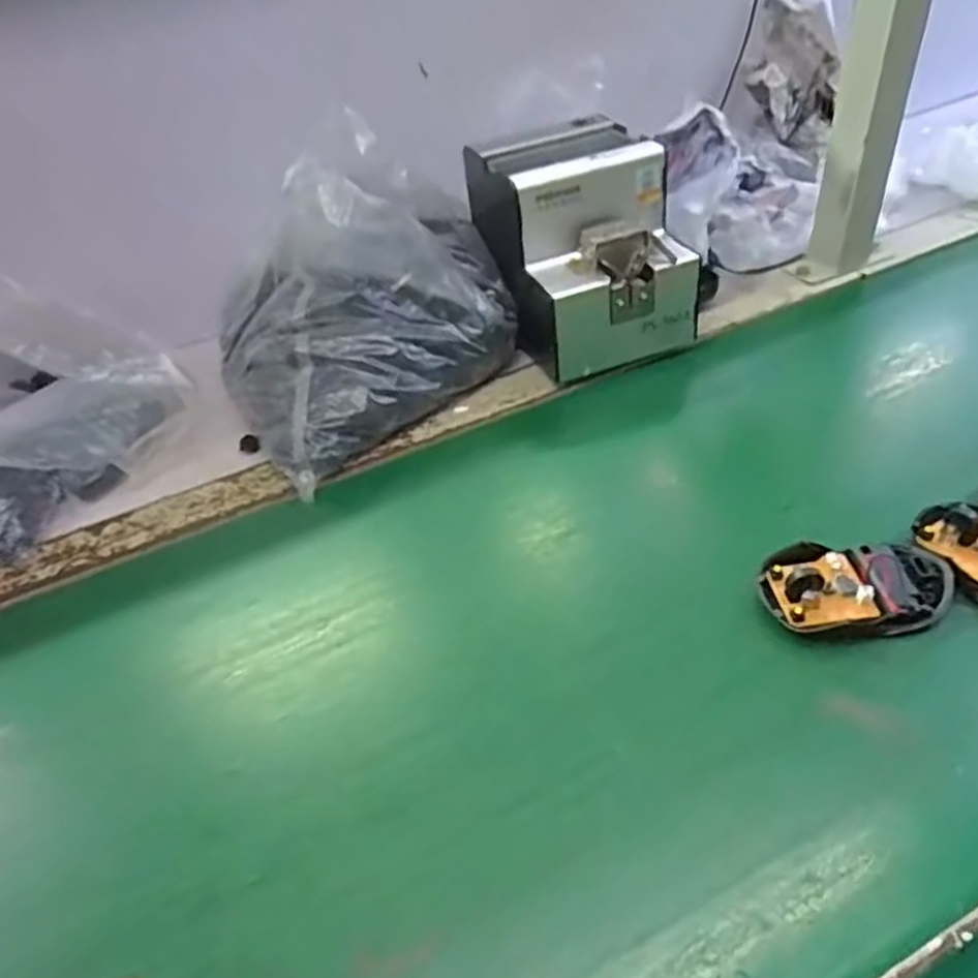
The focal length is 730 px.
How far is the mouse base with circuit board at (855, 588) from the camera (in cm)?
39.5
